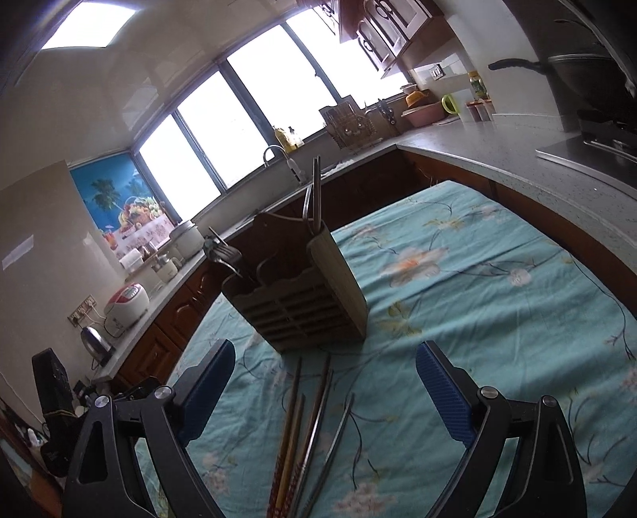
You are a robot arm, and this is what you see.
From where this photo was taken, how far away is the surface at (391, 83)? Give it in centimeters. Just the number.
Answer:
149.6
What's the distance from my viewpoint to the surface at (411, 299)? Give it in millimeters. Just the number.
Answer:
301
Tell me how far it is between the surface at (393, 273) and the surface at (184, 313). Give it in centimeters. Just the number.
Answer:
128.4
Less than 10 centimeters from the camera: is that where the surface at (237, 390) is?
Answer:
No
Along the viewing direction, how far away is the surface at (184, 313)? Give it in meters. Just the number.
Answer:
1.245
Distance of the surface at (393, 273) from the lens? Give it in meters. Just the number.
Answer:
0.366
